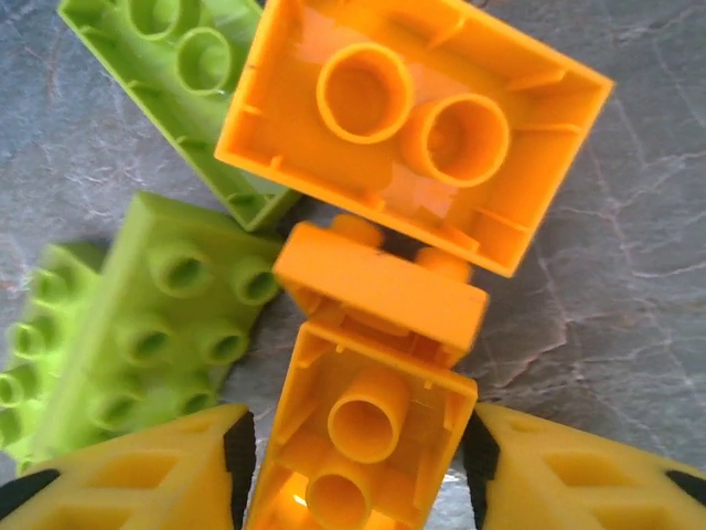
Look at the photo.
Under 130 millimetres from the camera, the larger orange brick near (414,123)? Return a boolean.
true

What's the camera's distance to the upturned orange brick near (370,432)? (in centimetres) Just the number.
7.5

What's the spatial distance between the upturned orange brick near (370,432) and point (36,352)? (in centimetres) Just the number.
9.0

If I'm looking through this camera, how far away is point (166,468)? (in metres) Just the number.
0.070

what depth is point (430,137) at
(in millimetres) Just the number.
70

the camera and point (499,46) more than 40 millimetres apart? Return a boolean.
true

